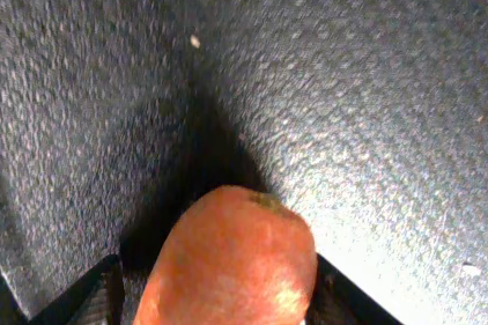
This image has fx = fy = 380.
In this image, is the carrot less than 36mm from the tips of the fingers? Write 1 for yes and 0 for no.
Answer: 1
